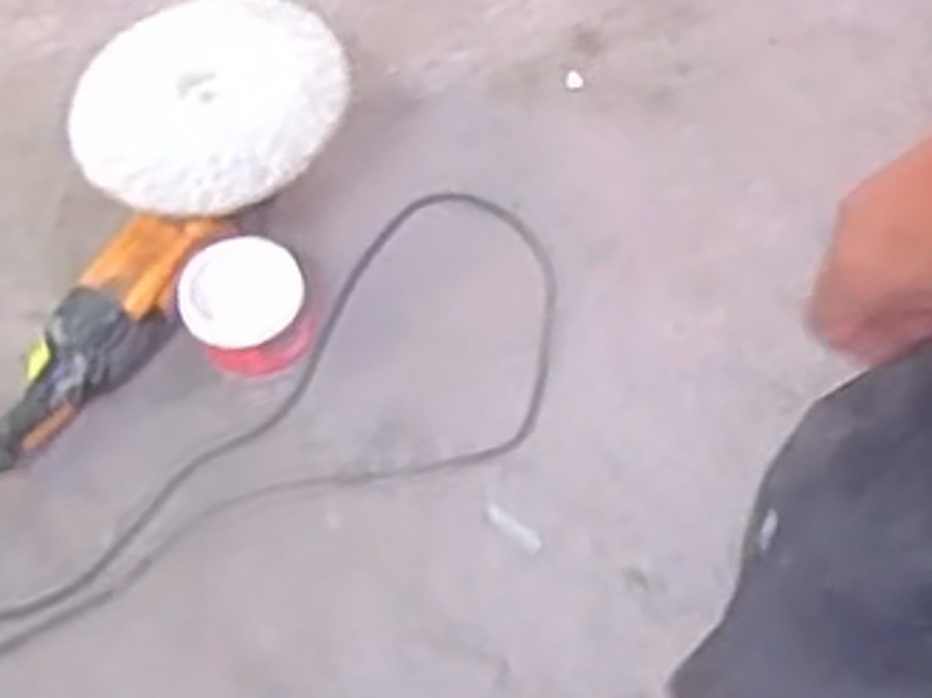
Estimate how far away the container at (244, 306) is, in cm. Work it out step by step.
Opposite edges: (244, 233), (244, 378)
Actual span ≈ 12.9 cm
Apparent span = 378 - 233 = 145 px
Focal length ≈ 1570 px
Distance from the camera = focal length · actual span / apparent span = 1570 · 12.9 / 145 = 139.7 cm
